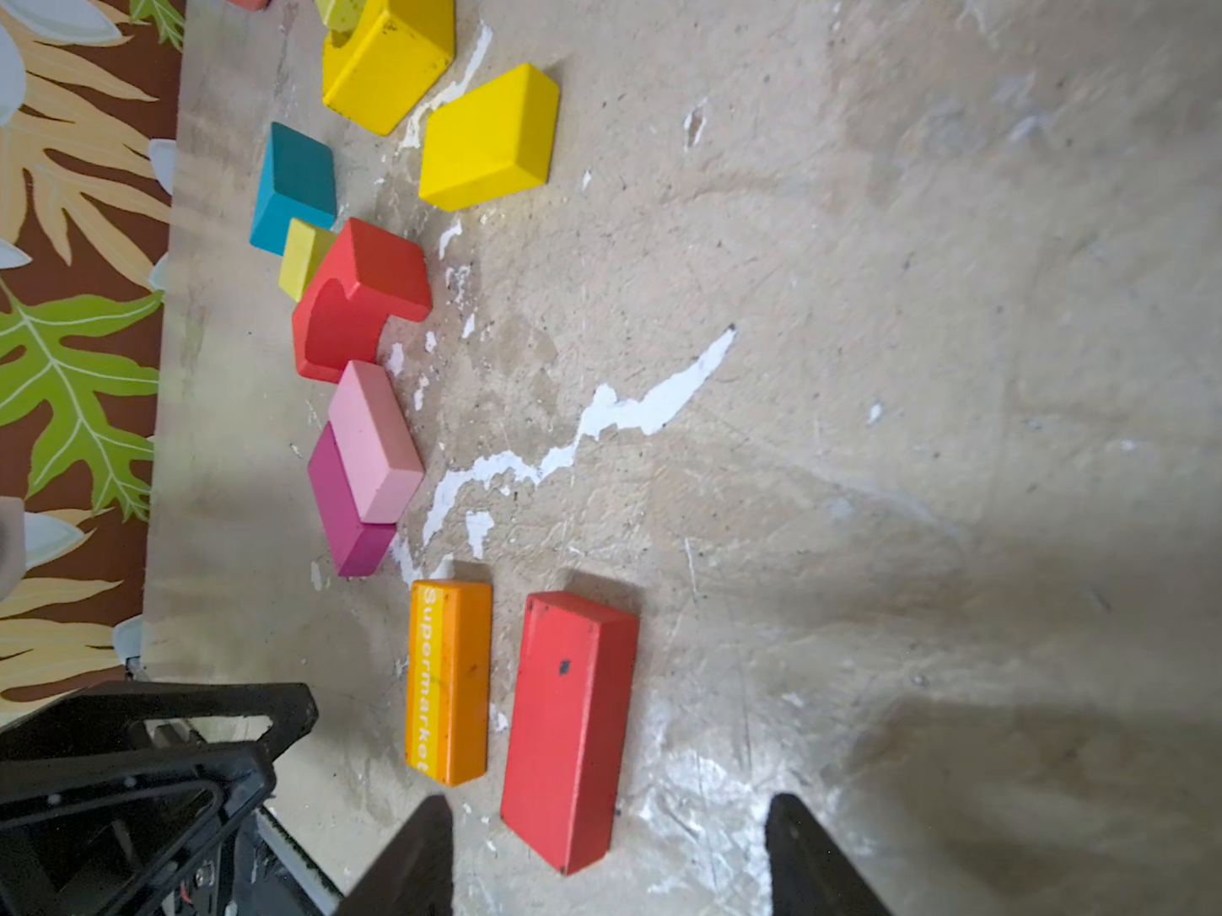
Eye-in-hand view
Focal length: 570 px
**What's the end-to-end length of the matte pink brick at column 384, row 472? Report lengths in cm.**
about 6.5 centimetres

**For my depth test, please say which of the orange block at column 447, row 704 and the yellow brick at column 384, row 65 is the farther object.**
the yellow brick

